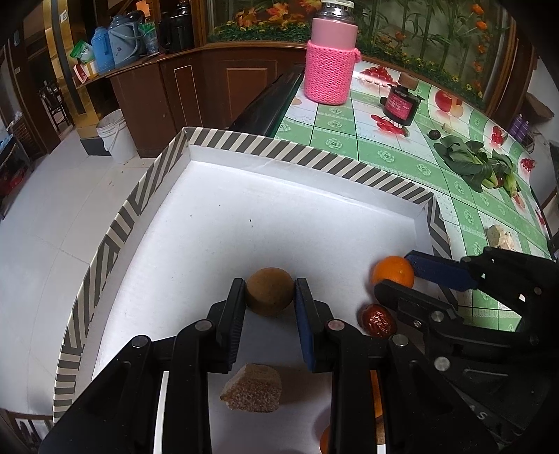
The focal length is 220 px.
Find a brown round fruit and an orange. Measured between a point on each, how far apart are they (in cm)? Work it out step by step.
Brown round fruit: pixel (270, 292), depth ≈ 10.7 cm
Orange: pixel (393, 271), depth ≈ 12.0 cm
Difference across the image ≈ 8.0 cm
Depth difference = 12.0 - 10.7 = 1.3 cm
Straight-line distance = √(difference across the image² + depth difference²) = √(8.0² + 1.3²) = 8.1 cm
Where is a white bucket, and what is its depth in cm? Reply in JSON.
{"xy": [115, 134], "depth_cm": 116.9}
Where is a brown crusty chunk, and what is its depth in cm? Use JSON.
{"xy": [252, 388], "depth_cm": 8.3}
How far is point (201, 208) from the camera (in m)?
0.157
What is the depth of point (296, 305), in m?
0.110
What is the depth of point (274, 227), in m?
0.154
